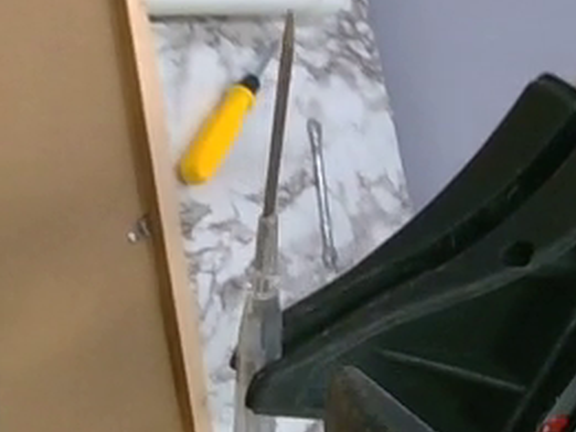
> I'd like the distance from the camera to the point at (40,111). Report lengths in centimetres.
36 centimetres
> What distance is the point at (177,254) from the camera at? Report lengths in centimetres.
44 centimetres
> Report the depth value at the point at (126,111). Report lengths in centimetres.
42 centimetres
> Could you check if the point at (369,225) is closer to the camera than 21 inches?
no
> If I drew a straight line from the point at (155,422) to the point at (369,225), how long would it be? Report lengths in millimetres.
320 millimetres
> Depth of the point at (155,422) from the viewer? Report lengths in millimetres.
418 millimetres
